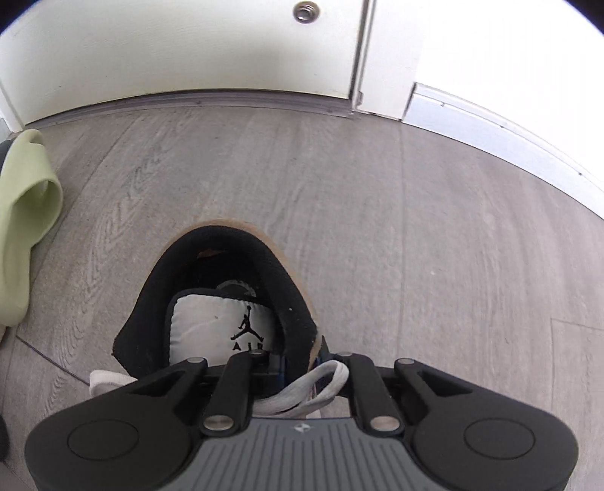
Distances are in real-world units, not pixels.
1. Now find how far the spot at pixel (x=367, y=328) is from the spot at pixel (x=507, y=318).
14.5 cm or so.
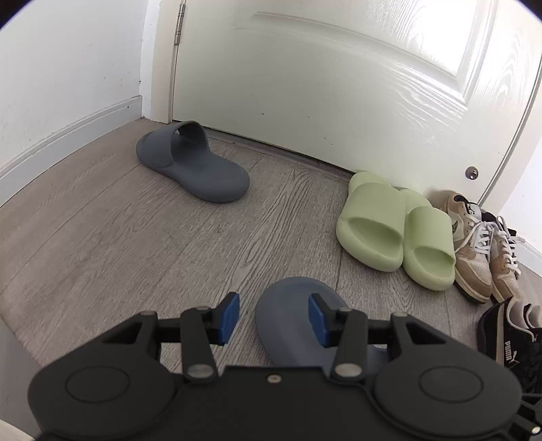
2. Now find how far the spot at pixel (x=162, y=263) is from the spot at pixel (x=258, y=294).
12.2 cm or so.
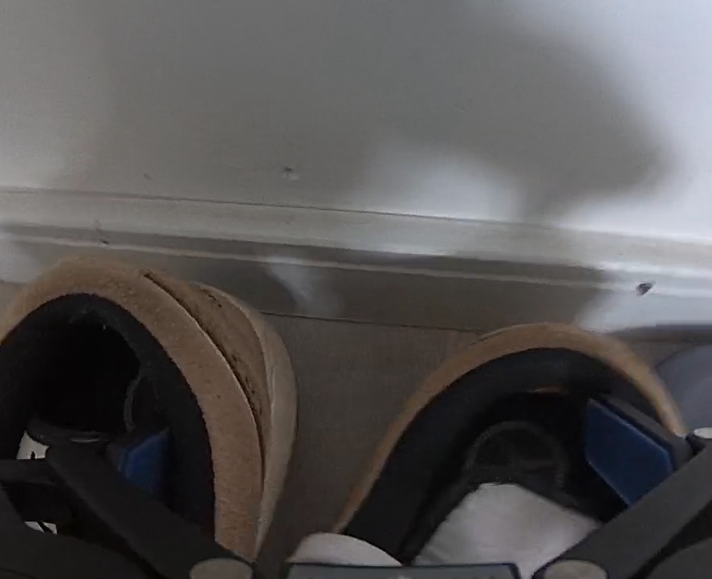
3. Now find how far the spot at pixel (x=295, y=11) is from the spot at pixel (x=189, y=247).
9.9 cm or so.
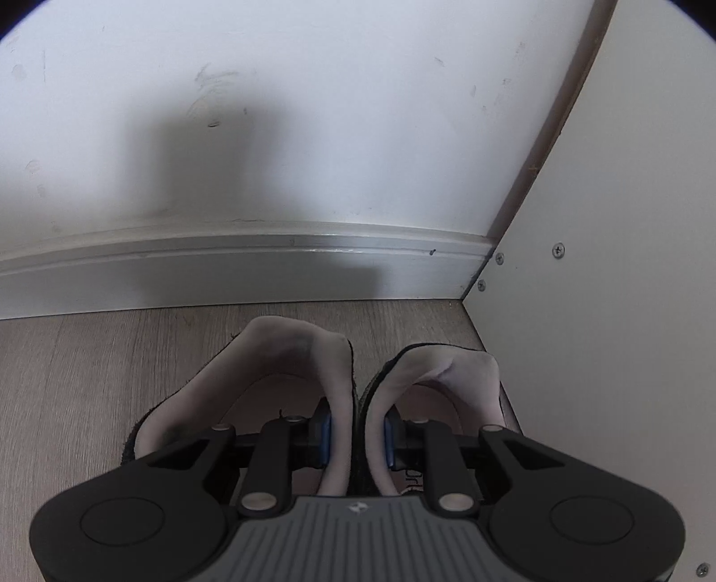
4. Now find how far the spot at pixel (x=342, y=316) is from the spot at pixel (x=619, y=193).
19.1 cm or so.
